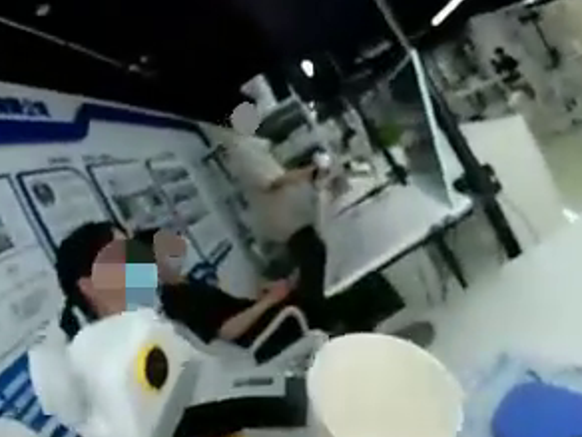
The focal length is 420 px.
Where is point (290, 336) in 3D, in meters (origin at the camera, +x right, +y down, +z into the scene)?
(-0.014, 0.476, 1.687)

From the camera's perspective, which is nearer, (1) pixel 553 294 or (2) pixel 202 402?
(2) pixel 202 402

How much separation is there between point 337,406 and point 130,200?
3480 mm

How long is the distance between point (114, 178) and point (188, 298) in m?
1.834

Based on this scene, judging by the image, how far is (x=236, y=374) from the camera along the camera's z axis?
249 millimetres

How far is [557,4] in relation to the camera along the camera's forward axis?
12.585 ft

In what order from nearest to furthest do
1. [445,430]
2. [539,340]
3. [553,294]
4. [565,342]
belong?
[445,430], [565,342], [539,340], [553,294]

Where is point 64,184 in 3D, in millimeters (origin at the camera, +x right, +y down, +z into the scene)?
(-1552, -256, 2563)

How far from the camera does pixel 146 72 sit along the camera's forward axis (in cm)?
440.7

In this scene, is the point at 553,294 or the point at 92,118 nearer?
the point at 553,294

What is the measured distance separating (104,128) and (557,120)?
4.772 meters

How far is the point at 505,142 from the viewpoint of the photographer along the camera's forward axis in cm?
188.6

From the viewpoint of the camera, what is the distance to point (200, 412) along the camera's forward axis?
0.229 m

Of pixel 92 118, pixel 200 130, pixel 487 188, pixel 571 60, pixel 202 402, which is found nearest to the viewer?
pixel 202 402

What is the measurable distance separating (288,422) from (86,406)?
0.387ft

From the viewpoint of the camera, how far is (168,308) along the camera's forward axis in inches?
71.32

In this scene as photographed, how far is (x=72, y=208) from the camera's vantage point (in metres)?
2.536

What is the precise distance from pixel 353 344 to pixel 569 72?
5100mm

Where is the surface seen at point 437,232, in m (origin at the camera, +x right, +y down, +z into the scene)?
(0.217, 0.019, 0.602)

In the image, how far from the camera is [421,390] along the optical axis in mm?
169

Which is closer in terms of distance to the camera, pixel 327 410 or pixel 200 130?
pixel 327 410

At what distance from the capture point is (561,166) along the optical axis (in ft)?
9.919

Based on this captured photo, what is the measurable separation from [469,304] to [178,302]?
4.922 ft
